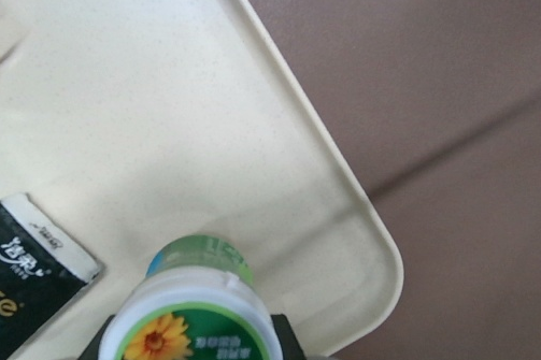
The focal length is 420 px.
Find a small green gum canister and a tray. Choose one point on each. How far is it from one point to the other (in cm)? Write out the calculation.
Small green gum canister: pixel (190, 353), depth ≈ 11.9 cm
Tray: pixel (150, 116), depth ≈ 19.8 cm
Offset across the image ≈ 8.6 cm
Depth offset = 19.8 - 11.9 = 7.9 cm
Straight-line distance = sqrt(offset across the image^2 + depth offset^2) = sqrt(8.6^2 + 7.9^2) = 11.7 cm
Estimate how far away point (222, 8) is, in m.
0.19
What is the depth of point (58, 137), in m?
0.20
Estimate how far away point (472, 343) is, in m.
0.22
